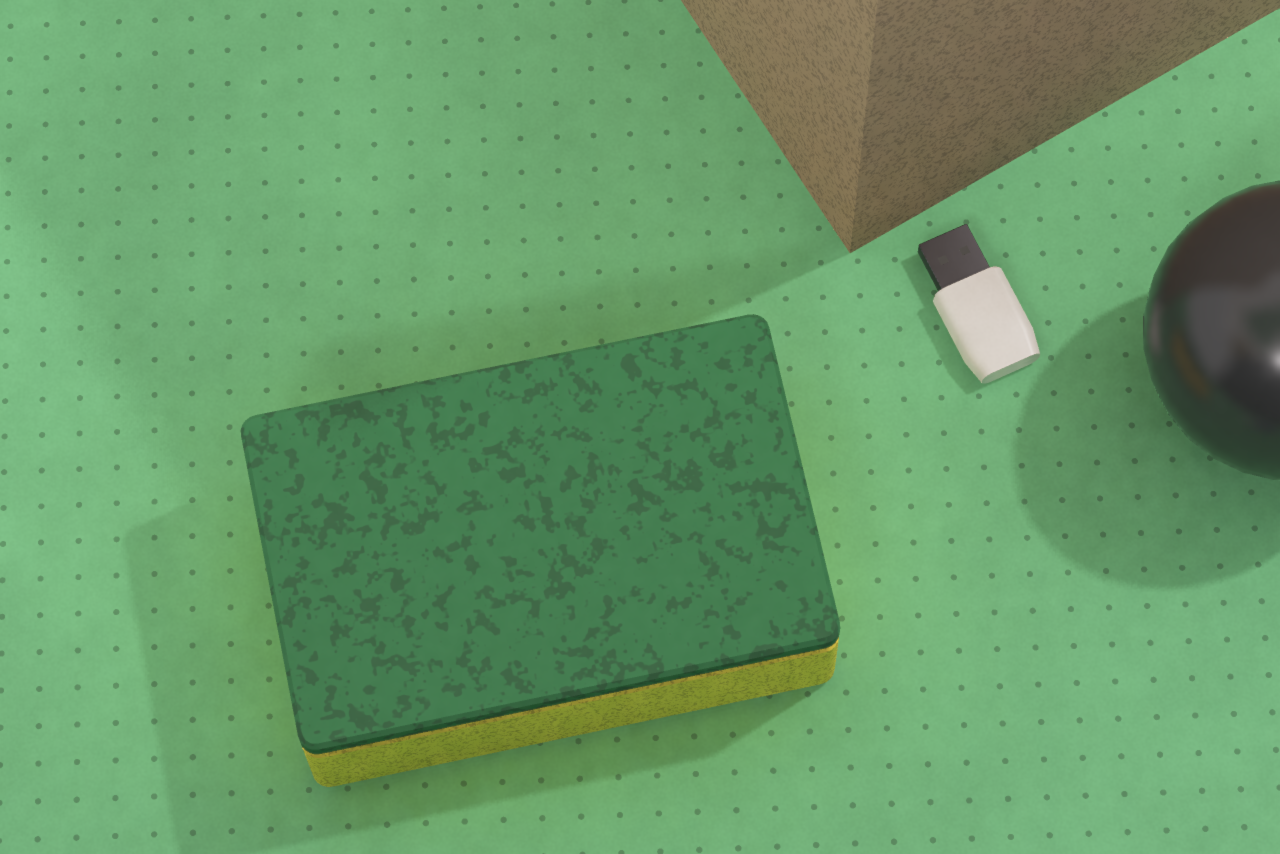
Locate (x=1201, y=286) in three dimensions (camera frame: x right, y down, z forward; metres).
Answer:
(0.116, -0.029, 0.795)

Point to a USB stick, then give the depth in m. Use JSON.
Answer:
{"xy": [978, 306], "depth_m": 0.844}

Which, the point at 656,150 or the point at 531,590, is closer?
the point at 531,590

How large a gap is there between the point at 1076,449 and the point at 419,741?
0.159m

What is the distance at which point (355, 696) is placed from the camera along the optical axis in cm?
78.8

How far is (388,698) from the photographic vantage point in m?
0.788

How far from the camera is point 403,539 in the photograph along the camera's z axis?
799 mm

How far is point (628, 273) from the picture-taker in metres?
0.855

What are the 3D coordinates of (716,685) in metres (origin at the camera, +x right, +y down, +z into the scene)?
(0.016, 0.054, 0.805)

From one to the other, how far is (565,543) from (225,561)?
0.083m

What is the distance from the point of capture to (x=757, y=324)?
0.813 m

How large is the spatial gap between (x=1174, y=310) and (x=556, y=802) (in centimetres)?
16.6

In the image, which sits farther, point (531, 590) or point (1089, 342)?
point (1089, 342)

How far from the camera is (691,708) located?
2.685 ft

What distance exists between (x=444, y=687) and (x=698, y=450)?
0.240 ft

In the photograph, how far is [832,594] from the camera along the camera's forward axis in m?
0.795

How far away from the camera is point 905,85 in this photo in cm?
78.2
